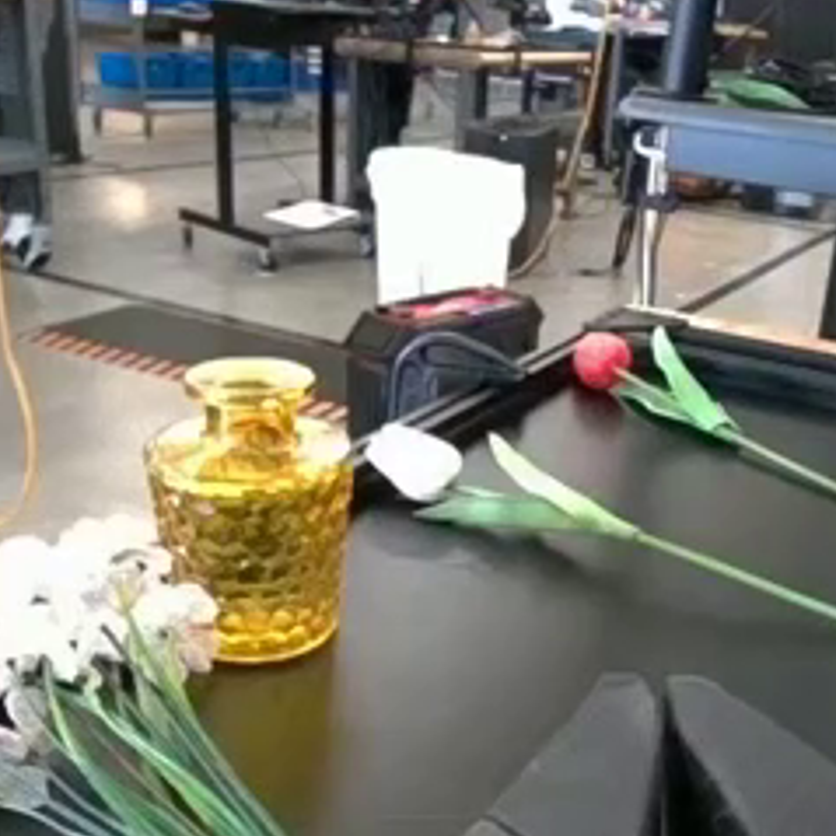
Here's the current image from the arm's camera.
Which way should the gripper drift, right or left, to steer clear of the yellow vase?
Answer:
Right
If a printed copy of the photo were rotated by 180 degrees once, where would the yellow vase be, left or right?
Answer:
Right
